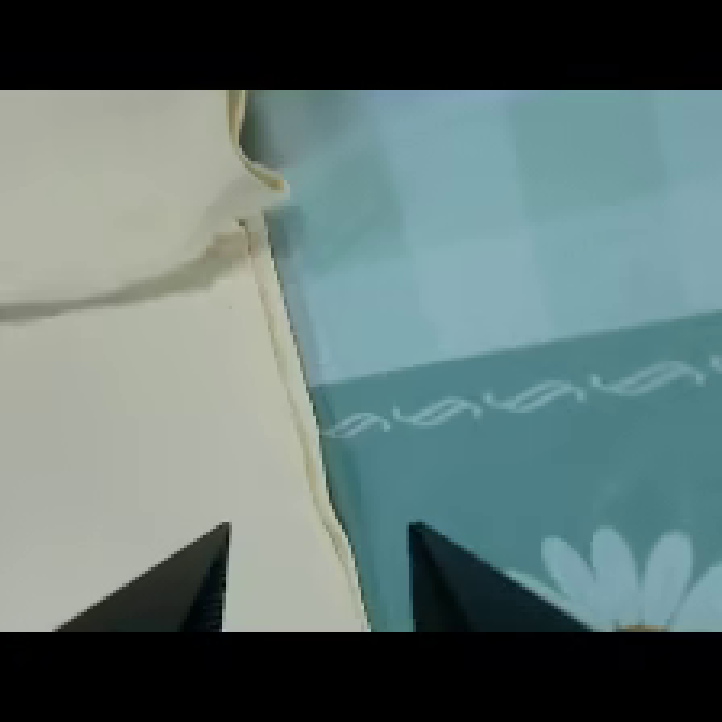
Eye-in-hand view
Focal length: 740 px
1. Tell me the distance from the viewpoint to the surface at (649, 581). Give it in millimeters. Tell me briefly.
The surface at (649, 581) sits about 275 mm away.
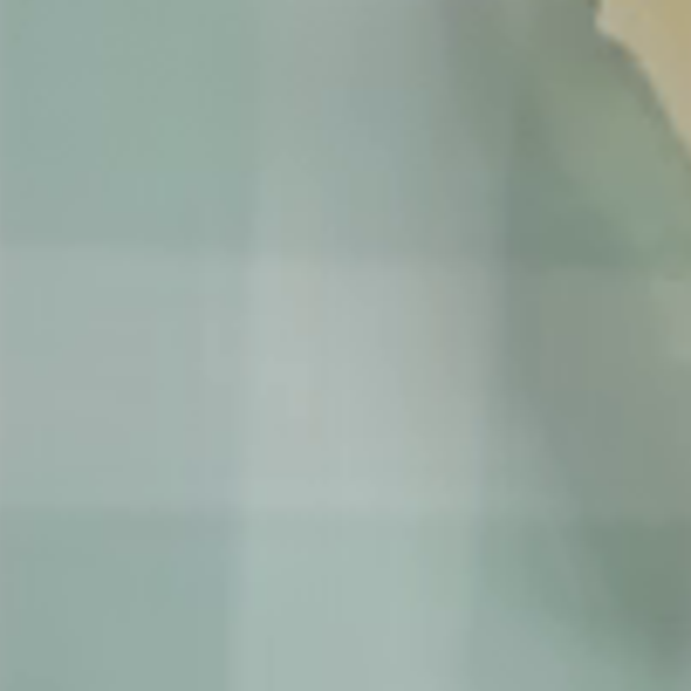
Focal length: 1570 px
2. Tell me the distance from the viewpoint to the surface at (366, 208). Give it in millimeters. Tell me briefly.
The surface at (366, 208) sits about 267 mm away.
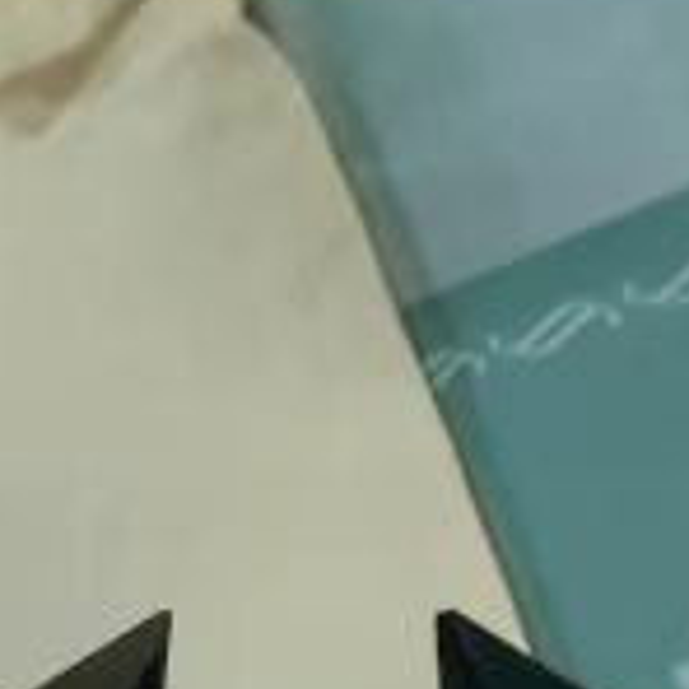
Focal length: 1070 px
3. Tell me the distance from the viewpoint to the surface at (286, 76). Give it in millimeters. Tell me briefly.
The surface at (286, 76) sits about 286 mm away.
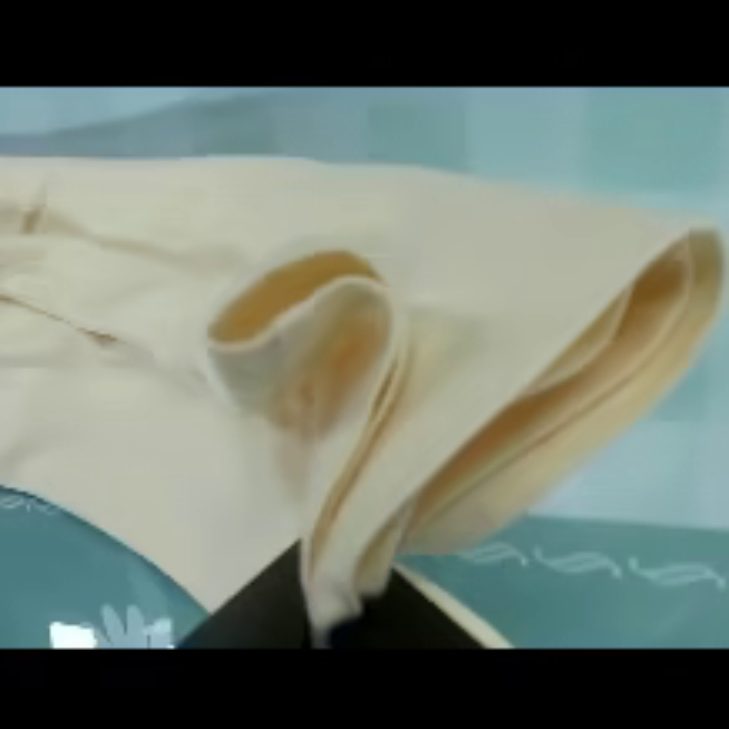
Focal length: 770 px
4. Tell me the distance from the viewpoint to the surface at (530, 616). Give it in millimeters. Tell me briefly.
The surface at (530, 616) sits about 309 mm away.
